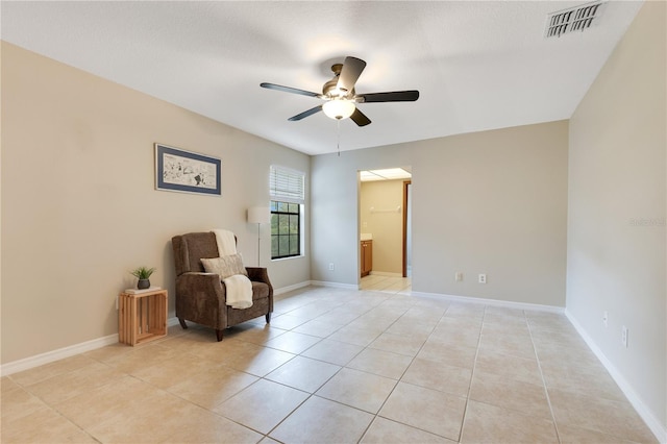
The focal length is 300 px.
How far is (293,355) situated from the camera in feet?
8.68

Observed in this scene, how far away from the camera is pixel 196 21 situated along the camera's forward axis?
2045 millimetres

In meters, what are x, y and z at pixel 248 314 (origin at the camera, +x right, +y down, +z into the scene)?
(-0.94, 1.02, 3.29)

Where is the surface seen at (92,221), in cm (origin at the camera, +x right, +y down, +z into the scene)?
(-226, 0, 278)

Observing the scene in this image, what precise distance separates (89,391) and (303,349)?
1592mm

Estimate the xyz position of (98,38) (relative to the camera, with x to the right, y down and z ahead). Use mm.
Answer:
(-1764, -1380, 2230)

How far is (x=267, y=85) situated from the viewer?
234cm

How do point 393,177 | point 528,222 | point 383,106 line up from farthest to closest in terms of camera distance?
point 393,177 > point 528,222 > point 383,106

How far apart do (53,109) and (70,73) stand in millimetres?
375

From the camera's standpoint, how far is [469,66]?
2580mm

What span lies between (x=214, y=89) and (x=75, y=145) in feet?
4.40

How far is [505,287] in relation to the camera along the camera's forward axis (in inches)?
167

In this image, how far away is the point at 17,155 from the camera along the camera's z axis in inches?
92.4

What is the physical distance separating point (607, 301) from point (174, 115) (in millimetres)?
4644

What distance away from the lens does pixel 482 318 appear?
12.2ft

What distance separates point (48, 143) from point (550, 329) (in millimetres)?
5241

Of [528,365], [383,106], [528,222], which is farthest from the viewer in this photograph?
[528,222]

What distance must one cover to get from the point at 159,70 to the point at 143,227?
1588mm

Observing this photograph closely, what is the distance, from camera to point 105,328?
9.41 feet

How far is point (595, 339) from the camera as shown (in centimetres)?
271

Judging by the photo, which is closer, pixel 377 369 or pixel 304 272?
pixel 377 369

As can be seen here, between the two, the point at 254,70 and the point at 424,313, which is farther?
the point at 424,313
